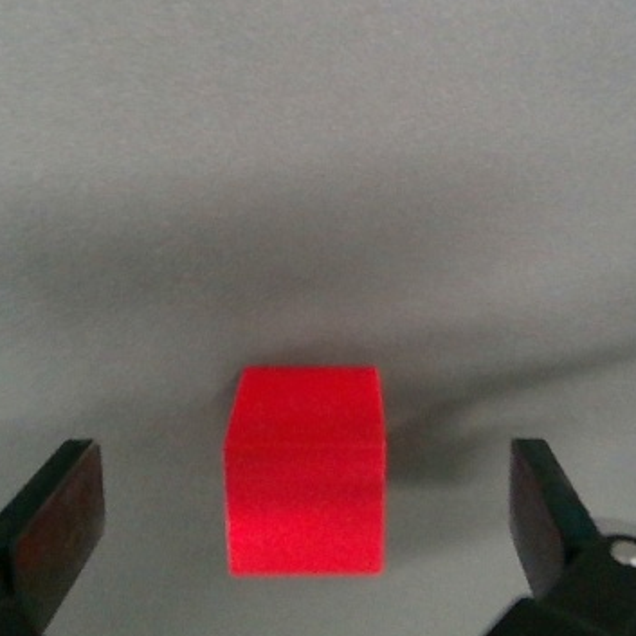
Question: how long the red cube is?
A) 8 inches
B) 4 inches
C) 2 inches
Answer: C)

Question: Estimate how far from the lens the red cube is.
A) 3 inches
B) 6 inches
Answer: B)

Question: Before the grasp: does the red cube fit within a 1.7 inches grip aperture?
A) Yes
B) No
Answer: A)

